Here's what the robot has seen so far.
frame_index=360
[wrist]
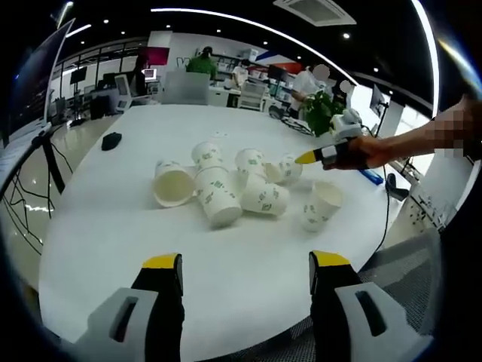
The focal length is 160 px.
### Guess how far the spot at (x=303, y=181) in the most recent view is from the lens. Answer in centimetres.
44.9

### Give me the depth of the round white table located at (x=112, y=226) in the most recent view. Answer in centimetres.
19.4

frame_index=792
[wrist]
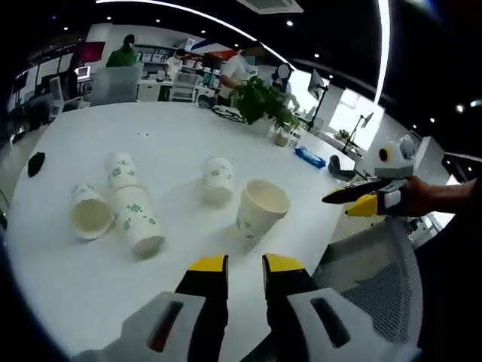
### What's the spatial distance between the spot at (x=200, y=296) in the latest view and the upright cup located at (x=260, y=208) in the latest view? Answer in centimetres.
15.4

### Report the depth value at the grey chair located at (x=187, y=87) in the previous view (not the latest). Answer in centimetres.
125.1

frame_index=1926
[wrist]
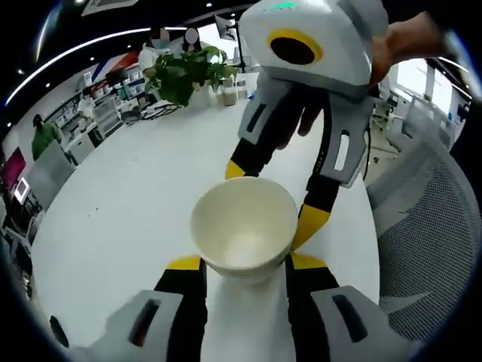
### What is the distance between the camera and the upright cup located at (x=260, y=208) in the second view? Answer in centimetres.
20.7

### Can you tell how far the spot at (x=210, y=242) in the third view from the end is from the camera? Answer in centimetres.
23.1

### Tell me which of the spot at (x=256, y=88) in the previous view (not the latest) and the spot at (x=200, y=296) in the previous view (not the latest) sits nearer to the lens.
spot at (x=200, y=296) in the previous view (not the latest)

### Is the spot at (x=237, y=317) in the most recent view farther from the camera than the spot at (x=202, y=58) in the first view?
No.

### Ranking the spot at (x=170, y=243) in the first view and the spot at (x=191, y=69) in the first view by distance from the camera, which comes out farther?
spot at (x=191, y=69) in the first view

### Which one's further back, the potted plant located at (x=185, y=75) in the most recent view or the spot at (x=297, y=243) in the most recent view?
potted plant located at (x=185, y=75) in the most recent view

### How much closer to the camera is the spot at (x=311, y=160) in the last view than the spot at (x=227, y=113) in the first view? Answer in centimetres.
58.8

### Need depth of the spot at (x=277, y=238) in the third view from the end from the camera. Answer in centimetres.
26.7

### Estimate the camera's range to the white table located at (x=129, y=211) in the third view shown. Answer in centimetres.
26.9

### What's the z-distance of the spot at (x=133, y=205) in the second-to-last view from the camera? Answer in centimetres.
16.8

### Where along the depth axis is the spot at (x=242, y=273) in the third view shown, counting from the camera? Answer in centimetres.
8.6

